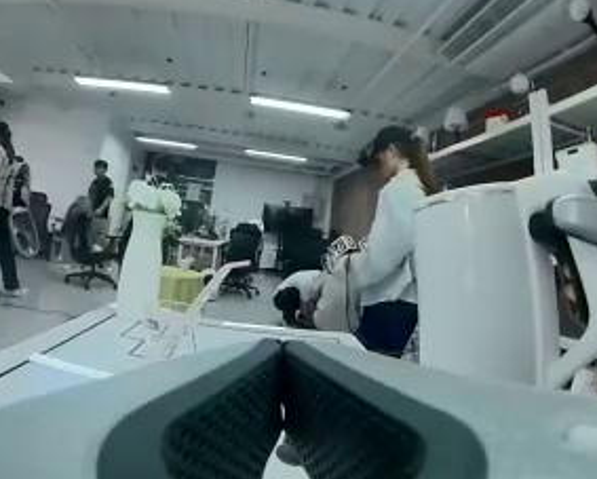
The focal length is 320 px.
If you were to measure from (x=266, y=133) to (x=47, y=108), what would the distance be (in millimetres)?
3586

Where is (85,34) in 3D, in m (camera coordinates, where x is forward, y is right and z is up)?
(2.740, -2.473, 2.279)

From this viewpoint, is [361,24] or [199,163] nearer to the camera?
[361,24]

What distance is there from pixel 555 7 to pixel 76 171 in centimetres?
587.3

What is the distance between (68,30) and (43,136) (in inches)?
83.37

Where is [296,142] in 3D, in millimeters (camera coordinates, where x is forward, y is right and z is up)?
(4631, -26, 1458)

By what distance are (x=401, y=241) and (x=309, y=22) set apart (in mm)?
2170

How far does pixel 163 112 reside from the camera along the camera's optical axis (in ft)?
14.454

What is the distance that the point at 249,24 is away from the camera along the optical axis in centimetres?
257.5

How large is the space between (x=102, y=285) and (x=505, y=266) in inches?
184.34

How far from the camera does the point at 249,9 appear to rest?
7.250 ft

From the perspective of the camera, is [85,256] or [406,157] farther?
[85,256]

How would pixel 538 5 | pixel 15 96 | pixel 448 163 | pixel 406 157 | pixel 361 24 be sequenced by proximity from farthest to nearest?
pixel 15 96 → pixel 448 163 → pixel 361 24 → pixel 538 5 → pixel 406 157

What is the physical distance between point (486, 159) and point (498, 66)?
2.869 ft

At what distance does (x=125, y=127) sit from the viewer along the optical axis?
4.503 m

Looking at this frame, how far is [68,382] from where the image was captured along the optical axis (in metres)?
0.358

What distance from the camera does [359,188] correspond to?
4.902 m

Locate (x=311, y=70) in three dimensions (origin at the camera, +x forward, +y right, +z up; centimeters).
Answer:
(340.2, 16.3, 197.7)

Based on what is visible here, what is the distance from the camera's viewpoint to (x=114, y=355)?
0.480 m

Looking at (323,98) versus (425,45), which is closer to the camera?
(425,45)

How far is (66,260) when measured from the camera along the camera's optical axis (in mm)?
4558

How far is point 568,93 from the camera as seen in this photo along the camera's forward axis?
2008 millimetres

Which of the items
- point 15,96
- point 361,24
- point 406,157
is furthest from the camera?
point 15,96
